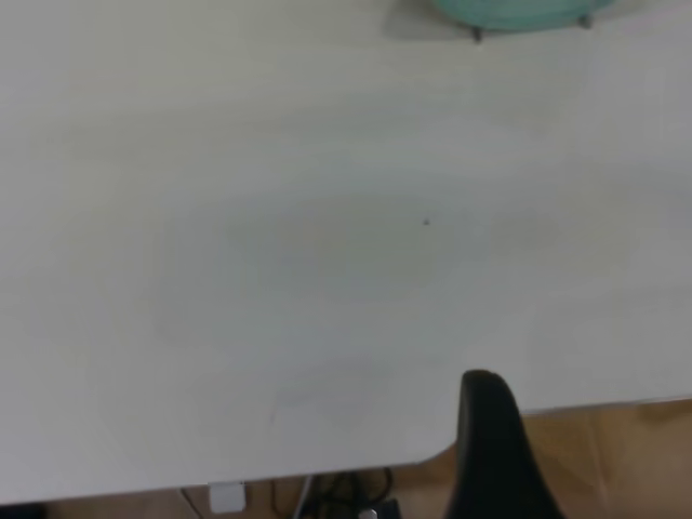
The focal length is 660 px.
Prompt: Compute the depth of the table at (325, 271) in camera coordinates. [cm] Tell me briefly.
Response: The table at (325, 271) is at a depth of 43.5 centimeters.

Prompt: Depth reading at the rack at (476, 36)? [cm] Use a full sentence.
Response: The rack at (476, 36) has a depth from the camera of 50.0 centimeters.

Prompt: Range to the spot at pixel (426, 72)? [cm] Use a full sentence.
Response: Relative to the camera, the spot at pixel (426, 72) sits at a depth of 48.9 centimeters.

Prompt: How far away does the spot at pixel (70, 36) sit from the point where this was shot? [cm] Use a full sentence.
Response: The spot at pixel (70, 36) lies at roughly 50.3 centimeters from the camera.

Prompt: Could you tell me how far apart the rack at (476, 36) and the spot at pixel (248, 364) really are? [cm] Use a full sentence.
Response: The estimated distance from the spot at pixel (248, 364) to the rack at (476, 36) is 29.5 centimeters.

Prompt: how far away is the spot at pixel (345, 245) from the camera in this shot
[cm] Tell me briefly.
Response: The spot at pixel (345, 245) sits 44.2 centimeters from the camera.

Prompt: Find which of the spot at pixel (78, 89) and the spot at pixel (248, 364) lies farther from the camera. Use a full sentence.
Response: Of the spot at pixel (78, 89) and the spot at pixel (248, 364), the one with the larger depth is the spot at pixel (78, 89).

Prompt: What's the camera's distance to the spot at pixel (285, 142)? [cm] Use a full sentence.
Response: The spot at pixel (285, 142) is at a depth of 47.0 centimeters.

